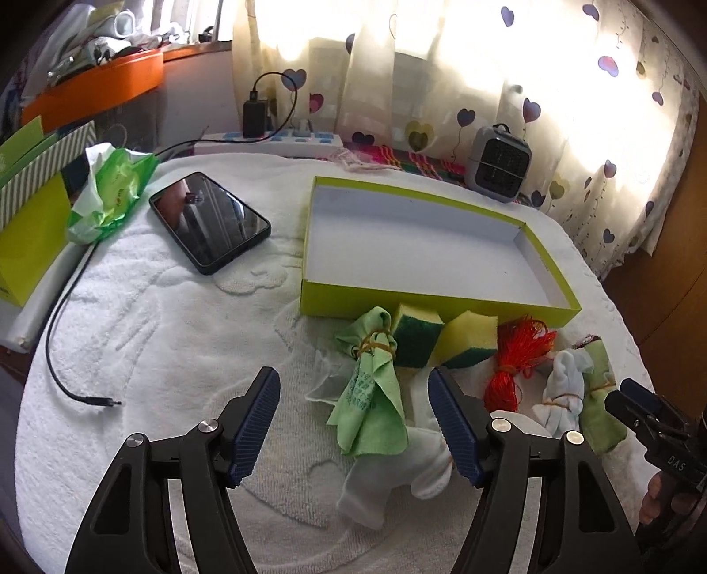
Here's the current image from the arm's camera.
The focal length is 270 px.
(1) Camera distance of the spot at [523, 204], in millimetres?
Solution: Estimated at 493mm.
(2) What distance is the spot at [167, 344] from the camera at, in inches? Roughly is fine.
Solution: Roughly 6in from the viewpoint.
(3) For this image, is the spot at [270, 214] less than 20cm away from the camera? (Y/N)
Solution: N
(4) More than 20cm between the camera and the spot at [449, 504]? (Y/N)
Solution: N
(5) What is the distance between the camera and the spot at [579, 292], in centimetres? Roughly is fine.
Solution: 30cm from the camera.
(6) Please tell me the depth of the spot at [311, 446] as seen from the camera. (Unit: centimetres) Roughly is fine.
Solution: Looks like 14cm.
